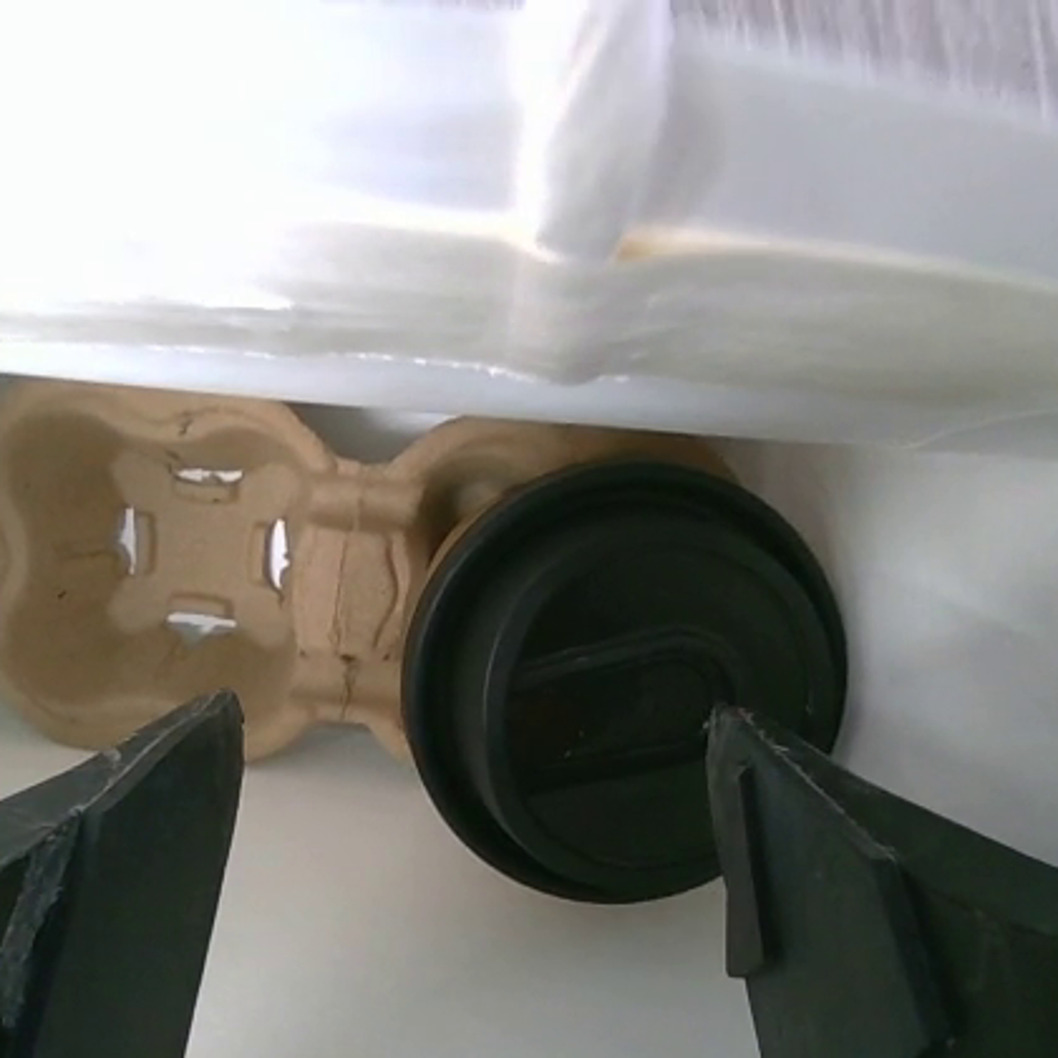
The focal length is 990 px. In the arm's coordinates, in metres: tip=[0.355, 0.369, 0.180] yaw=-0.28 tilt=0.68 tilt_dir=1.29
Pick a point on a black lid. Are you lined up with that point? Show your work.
Black lid: pixel (628, 598)
Going straight down, the gripper lands at: (474, 672)
Offset right in the picture ≈ 0.028 m
Offset up in the picture ≈ 0.012 m
Picture right, in the arm's axes = (cos(yaw), sin(yaw)) = (cos(-0.28), sin(-0.28)) = (0.961, -0.276)
Picture up, in the arm's axes = (-sin(yaw), cos(yaw)) = (0.276, 0.961)
Move = offset right × picture right + offset up × picture up = 0.028 × (0.961, -0.276) + 0.012 × (0.276, 0.961) = (0.030, 0.004) m
Target = tip + move = (0.355, 0.369) + (0.030, 0.004) = (0.385, 0.373) m
Distance to move = √(0.030² + 0.004²) = 0.030 m
Lined up (within 0.02 m)? 0.030 ≥ 0.02, so no
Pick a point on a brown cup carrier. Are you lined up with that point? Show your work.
Brown cup carrier: pixel (164, 547)
Going straight down, the gripper lands at: (474, 672)
Offset right in the picture ≈ -0.099 m
Offset up in the picture ≈ 0.004 m
Picture right, in the arm's axes = (cos(yaw), sin(yaw)) = (cos(-0.28), sin(-0.28)) = (0.961, -0.276)
Picture up, in the arm's axes = (-sin(yaw), cos(yaw)) = (0.276, 0.961)
Move = offset right × picture right + offset up × picture up = -0.099 × (0.961, -0.276) + 0.004 × (0.276, 0.961) = (-0.094, 0.031) m
Target = tip + move = (0.355, 0.369) + (-0.094, 0.031) = (0.261, 0.400) m
Distance to move = √((-0.094)² + 0.031²) = 0.099 m
Lined up (within 0.02 m)? 0.099 ≥ 0.02, so no
